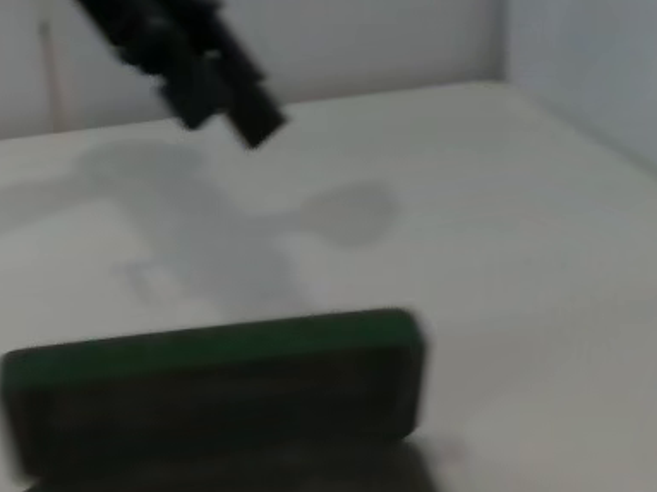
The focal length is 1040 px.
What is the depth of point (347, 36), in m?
0.868
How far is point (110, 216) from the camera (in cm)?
67.9
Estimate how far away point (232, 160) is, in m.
0.765
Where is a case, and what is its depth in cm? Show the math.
Pixel: (194, 446)
Edge pixels: (12, 453), (415, 418)
Size in pixels = sqrt((415 - 12)^2 + (453 - 418)^2) = 405 px
Real size ≈ 17.5 cm
Depth = focal length * real size / size in pixels = 1040 * 17.5 / 405 = 44.9 cm
